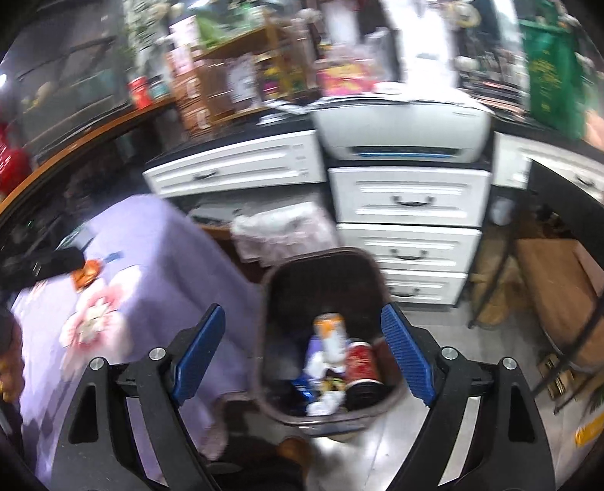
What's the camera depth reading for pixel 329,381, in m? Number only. 0.447
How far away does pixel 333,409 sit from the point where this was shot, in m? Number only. 0.324
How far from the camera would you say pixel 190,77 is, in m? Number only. 0.743
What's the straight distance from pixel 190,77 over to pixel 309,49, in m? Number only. 0.521
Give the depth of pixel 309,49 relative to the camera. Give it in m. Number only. 0.622
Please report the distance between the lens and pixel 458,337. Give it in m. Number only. 0.697
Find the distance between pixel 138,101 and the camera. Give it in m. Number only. 0.742
